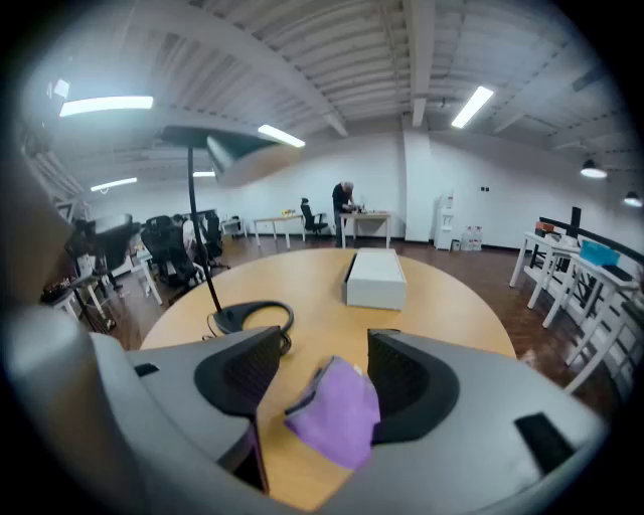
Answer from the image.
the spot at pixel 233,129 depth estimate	2.10 m
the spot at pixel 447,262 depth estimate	2.01 m
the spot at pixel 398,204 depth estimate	2.98 m
